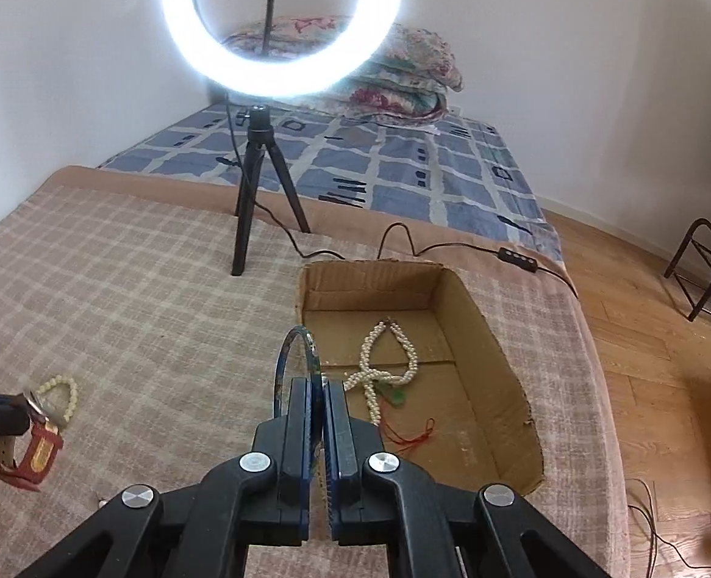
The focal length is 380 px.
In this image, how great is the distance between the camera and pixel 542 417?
336 mm

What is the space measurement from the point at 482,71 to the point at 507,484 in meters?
1.530

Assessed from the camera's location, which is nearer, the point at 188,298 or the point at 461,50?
the point at 188,298

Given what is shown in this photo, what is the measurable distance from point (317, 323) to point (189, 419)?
0.164 m

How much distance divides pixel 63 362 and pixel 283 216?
0.363 meters

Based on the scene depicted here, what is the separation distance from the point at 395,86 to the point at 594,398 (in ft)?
3.177

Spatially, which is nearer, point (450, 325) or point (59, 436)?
point (59, 436)

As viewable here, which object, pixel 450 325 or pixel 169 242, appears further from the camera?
pixel 169 242

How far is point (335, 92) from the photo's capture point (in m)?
1.023

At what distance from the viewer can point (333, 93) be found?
3.366 feet

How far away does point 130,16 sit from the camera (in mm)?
577

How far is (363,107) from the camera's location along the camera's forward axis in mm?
1046

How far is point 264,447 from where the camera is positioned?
0.083 metres

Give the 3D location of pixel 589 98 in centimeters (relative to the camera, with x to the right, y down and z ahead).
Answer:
(103.8, -80.3, 123.8)

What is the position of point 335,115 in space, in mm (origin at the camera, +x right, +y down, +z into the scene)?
(-50, -530, 1065)

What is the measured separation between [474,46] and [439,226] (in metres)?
1.152

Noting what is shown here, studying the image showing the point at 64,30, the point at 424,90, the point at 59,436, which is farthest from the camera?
the point at 424,90

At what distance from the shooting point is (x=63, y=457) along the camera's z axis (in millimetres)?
222

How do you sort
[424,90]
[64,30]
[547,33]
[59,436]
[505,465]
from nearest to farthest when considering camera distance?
[59,436]
[505,465]
[64,30]
[424,90]
[547,33]

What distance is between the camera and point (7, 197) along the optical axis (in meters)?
0.444

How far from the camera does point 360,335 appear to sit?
1.261ft

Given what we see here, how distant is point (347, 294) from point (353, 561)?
26.3 centimetres

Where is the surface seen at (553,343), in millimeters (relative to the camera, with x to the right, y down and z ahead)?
(253, 68, 425)
